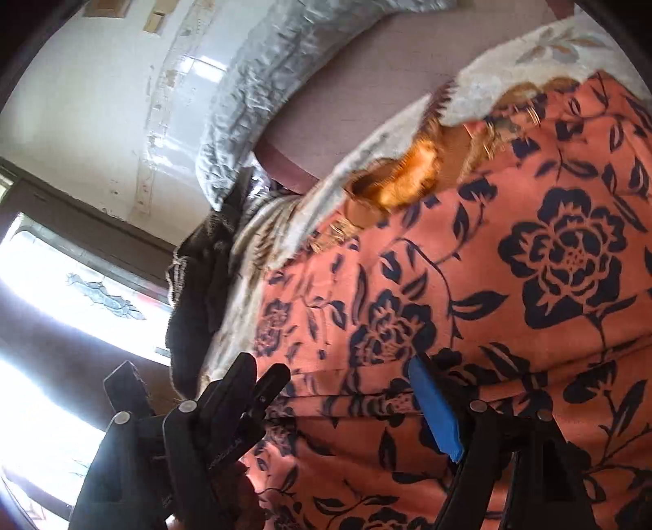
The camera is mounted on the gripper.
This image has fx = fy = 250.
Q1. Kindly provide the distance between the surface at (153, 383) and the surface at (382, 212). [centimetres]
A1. 114.8

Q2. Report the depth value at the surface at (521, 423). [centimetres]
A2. 5.8

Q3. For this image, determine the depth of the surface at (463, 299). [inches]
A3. 4.9

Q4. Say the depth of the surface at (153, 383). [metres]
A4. 0.845

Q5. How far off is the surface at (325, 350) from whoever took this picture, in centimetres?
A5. 20.4

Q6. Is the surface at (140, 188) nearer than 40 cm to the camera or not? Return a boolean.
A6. False

